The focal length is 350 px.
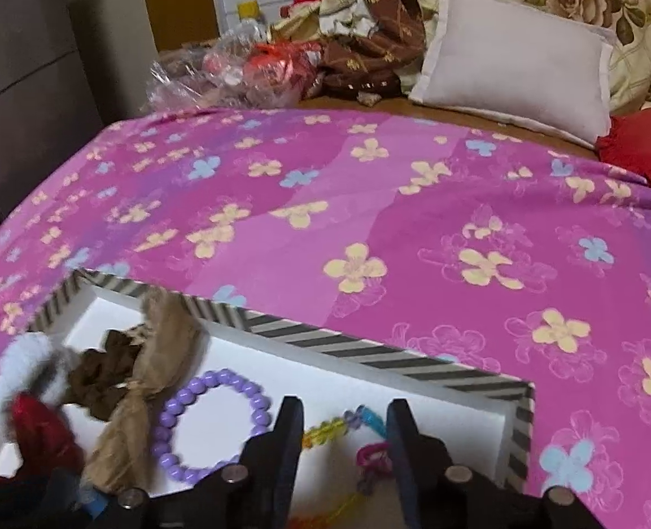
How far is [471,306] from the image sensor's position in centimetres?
20.9

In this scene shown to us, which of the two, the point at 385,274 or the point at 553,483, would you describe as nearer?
the point at 553,483

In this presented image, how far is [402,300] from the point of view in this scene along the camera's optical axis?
0.720ft

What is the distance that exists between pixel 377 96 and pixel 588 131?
1.386 feet

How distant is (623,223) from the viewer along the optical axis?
0.854 feet

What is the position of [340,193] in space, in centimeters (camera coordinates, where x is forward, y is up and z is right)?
(30.8, 6.5, 1.3)

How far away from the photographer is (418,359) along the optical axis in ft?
0.476

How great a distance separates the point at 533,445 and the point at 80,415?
27.9cm

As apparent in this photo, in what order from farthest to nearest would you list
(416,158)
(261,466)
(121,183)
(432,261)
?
(121,183) → (416,158) → (432,261) → (261,466)

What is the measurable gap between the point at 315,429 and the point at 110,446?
0.343 feet

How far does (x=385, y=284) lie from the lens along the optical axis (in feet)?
0.756

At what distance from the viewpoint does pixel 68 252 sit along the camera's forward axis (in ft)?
1.105

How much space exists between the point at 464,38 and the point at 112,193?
0.710 meters

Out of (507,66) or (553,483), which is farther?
(507,66)

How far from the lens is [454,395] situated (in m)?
0.151

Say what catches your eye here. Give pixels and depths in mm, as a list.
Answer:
- white pillow [515,74]: 515 mm
- pink flowered bedspread [413,227]: 258 mm

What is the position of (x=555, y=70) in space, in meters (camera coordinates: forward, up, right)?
(0.486, 0.404, 0.431)

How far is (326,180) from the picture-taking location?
13.51 inches
